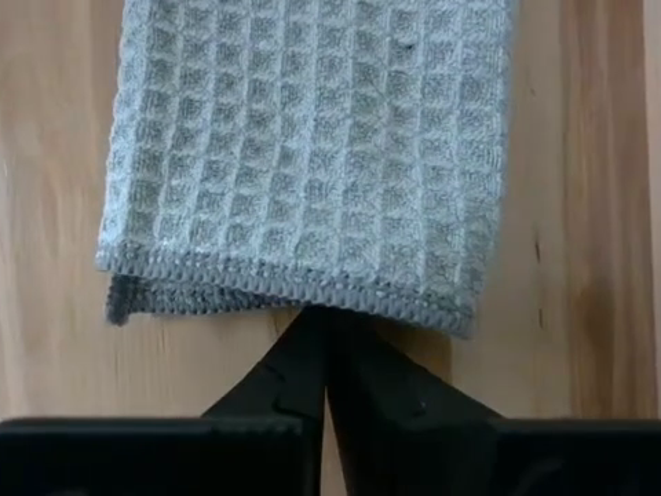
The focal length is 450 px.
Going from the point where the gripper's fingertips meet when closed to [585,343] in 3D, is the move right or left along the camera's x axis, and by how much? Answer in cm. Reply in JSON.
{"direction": "right", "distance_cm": 5.5}

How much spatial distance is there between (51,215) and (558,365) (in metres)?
0.126

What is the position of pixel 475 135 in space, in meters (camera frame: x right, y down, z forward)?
(0.029, -0.022, 0.092)

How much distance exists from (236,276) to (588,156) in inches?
3.10

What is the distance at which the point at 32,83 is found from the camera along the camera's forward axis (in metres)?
0.107

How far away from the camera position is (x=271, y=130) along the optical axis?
3.42 inches

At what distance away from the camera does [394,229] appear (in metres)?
0.087

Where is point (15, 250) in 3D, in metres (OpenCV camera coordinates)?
(-0.082, 0.000, 0.108)

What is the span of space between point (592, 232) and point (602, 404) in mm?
38

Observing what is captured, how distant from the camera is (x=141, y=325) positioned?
0.350 feet

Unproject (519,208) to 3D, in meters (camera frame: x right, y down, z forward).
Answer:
(0.041, -0.009, 0.101)

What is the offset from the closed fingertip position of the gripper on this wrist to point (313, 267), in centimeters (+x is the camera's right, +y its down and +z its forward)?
(-0.4, -1.6, -2.5)

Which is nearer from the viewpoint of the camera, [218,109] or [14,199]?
[218,109]

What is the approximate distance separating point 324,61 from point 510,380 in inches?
3.13

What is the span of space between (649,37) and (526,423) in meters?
0.099

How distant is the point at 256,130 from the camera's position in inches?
3.41

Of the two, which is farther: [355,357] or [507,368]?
[507,368]

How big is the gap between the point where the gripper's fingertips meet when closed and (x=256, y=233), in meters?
0.037

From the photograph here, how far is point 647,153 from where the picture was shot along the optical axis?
0.100 m

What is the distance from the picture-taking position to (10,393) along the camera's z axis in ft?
0.359

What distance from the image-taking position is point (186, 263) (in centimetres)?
8.3

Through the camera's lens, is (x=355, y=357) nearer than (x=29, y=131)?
Yes

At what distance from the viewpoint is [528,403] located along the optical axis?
4.03 inches

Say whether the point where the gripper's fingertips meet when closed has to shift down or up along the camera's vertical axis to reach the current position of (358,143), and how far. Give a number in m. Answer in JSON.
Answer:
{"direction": "up", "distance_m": 0.040}

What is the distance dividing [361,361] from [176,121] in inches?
2.24
